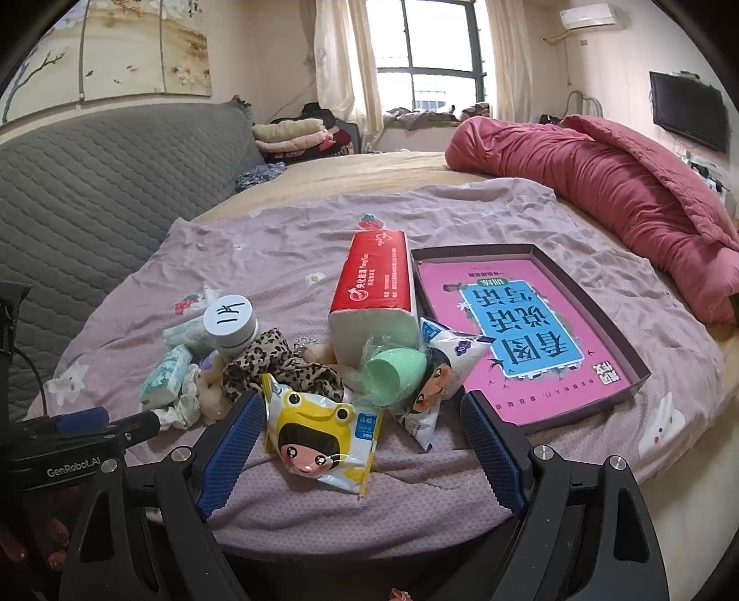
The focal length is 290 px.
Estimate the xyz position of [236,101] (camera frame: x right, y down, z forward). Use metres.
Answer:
(-0.882, -1.476, 1.394)

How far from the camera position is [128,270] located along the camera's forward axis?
0.588 meters

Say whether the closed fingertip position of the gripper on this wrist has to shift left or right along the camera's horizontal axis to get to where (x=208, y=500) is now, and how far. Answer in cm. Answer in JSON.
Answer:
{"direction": "left", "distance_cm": 4.6}

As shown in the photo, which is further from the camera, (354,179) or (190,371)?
(354,179)

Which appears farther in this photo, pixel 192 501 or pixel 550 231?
pixel 550 231

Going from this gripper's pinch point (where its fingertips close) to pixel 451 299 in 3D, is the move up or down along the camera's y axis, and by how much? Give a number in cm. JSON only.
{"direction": "up", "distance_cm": 5.8}

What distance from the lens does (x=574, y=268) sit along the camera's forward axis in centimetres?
37.5

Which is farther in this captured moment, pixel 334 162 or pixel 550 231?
pixel 334 162

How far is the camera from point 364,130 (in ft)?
7.607

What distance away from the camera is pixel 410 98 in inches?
108.09

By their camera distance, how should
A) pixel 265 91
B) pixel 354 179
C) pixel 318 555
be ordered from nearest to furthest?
pixel 318 555, pixel 354 179, pixel 265 91

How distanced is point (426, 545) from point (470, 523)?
4.0cm

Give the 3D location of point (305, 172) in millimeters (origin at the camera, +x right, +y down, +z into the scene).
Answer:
(-307, -743, 1316)

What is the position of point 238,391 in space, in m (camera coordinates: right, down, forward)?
(-0.110, 0.065, 0.225)

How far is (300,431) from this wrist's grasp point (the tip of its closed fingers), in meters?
0.098

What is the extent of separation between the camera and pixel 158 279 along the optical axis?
51.7cm

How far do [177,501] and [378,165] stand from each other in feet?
4.791

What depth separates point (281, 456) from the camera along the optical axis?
7.59 inches

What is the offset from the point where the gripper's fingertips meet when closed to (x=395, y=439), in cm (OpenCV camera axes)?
(2.4, 6.5, 9.0)

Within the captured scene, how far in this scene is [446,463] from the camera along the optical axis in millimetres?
192

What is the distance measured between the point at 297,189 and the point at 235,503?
1.034m

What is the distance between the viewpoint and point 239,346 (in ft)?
0.767

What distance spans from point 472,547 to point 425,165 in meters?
1.388

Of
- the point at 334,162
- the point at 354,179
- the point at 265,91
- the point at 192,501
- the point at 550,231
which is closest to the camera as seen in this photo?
the point at 192,501

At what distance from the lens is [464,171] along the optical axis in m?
1.067

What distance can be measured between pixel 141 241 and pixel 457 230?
876 mm

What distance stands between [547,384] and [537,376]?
0.047ft
